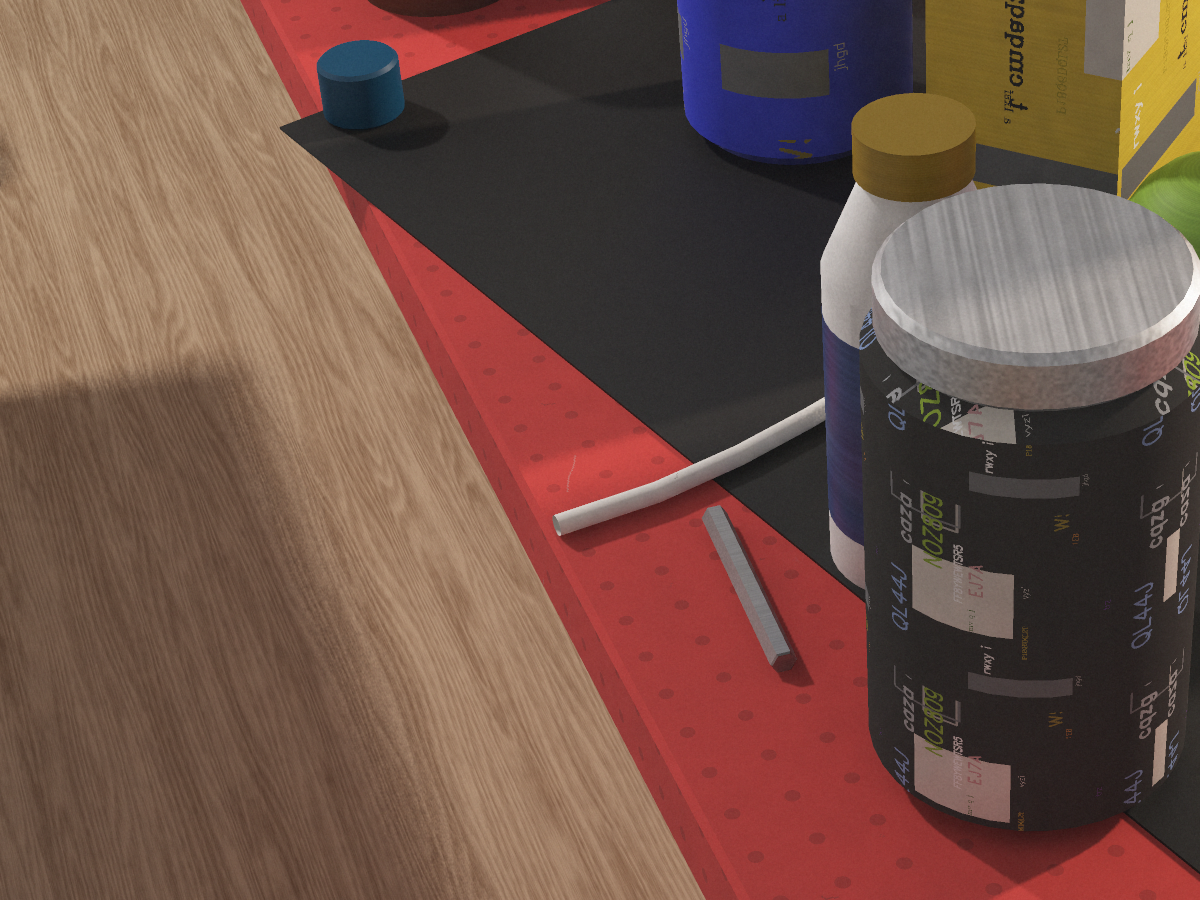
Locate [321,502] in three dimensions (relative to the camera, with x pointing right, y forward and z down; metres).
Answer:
(-0.207, 2.005, 0.039)

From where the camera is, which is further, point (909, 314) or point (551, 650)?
point (551, 650)

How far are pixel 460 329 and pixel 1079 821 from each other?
0.929 feet

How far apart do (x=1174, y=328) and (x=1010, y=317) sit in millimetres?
34

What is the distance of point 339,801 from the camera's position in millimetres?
1748

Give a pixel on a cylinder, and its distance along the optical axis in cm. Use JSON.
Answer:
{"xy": [360, 85], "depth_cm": 92.4}

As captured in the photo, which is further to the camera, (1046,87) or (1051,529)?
(1046,87)

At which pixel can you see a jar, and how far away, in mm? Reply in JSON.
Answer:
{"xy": [1031, 503], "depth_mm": 575}

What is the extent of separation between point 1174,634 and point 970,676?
4.9 cm

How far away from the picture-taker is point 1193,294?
0.572 metres

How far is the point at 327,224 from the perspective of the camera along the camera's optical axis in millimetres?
2321

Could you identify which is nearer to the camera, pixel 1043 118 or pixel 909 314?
pixel 909 314

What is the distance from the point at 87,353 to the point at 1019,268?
5.530 feet

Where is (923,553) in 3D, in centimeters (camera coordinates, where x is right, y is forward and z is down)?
(7.2, 59.7, 2.3)

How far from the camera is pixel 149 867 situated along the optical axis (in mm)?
1713

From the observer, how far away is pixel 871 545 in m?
0.620

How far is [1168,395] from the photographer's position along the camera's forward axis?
572 mm

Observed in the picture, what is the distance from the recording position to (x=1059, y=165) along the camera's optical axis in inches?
31.72

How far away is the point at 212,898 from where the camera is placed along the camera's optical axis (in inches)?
66.40
